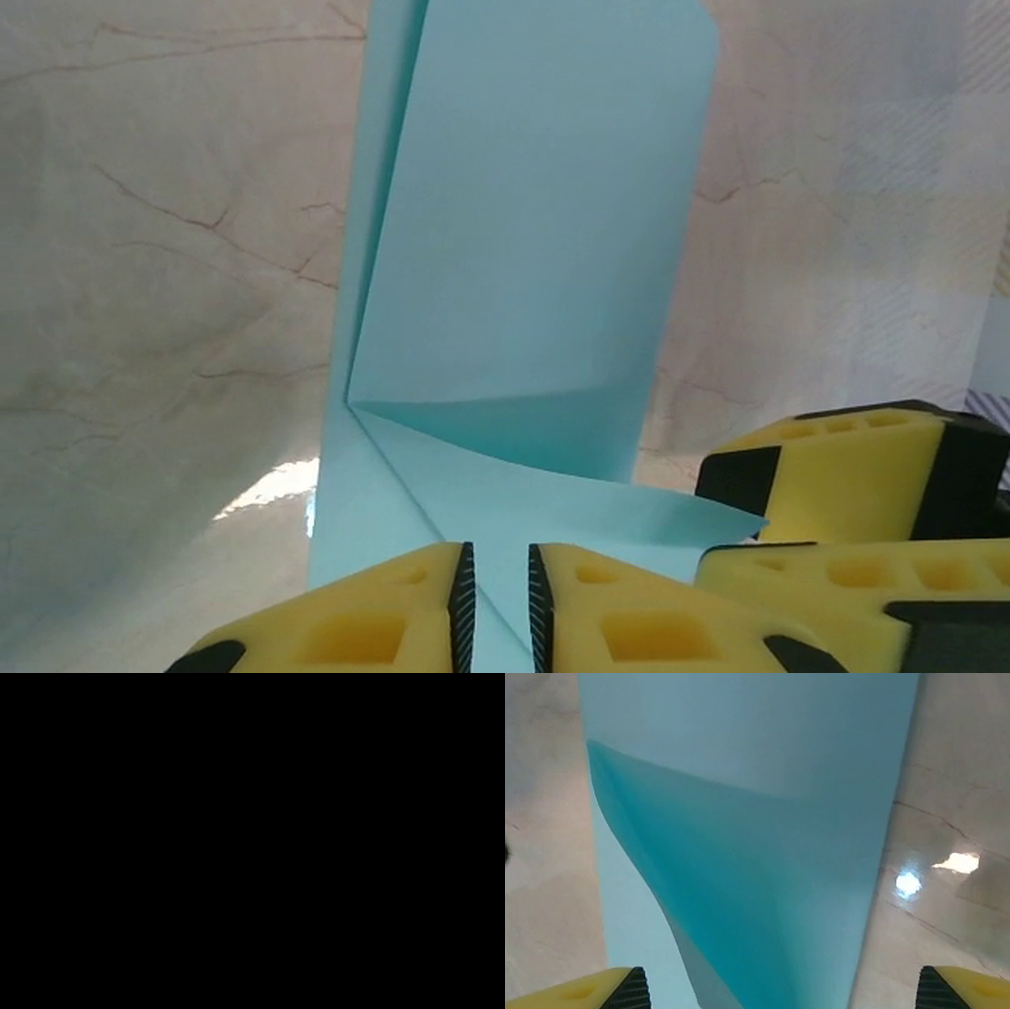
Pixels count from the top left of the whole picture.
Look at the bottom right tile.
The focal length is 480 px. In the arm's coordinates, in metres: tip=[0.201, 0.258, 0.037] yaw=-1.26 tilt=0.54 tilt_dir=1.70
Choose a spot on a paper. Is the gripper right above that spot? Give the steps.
Paper: at (758, 677)
Where the gripper would land: (841, 917)
Error right in the image ~ -0.021 m
Error up in the image ~ 0.056 m
Image right, in the arm's axes = (cos(yaw), sin(yaw)) = (cos(-1.26), sin(-1.26)) = (0.306, -0.952)
Image up, in the arm's axes = (-sin(yaw), cos(yaw)) = (0.952, 0.306)
Move = error right * image right + error up * image up = -0.021 * (0.306, -0.952) + 0.056 * (0.952, 0.306) = (0.047, 0.037) m
Goal = tip + move = (0.201, 0.258) + (0.047, 0.037) = (0.248, 0.295) m
Length of the move = sqrt(0.047**2 + 0.037**2) = 0.060 m
Lined up (within 0.02 m)? 0.060 >= 0.02, so no
